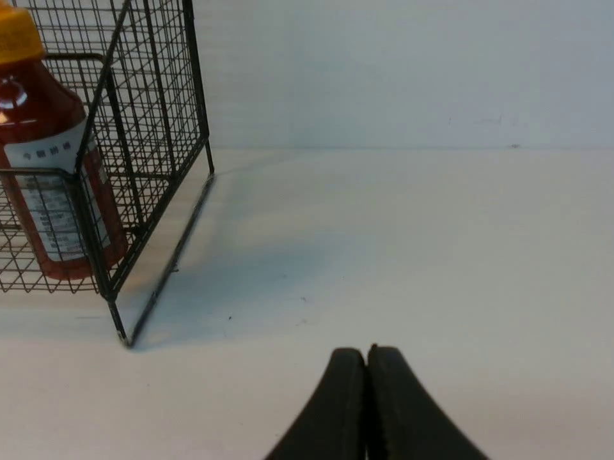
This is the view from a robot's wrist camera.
Tell me the depth offset from pixel [132, 393] to pixel [20, 290]. [centimeters] Answer in a sentence.
=> With pixel [132, 393] set to zero depth, pixel [20, 290] sits at 8.9 centimeters.
Find how much deeper pixel [348, 128] is than pixel [210, 377] in this image. [centimeters] Answer in a sentence.
=> The extra depth of pixel [348, 128] over pixel [210, 377] is 24.5 centimeters.
Quick one: depth of pixel [156, 298] (centimeters)? Answer in a sentence.
=> The distance from the camera to pixel [156, 298] comes out to 40.2 centimeters.
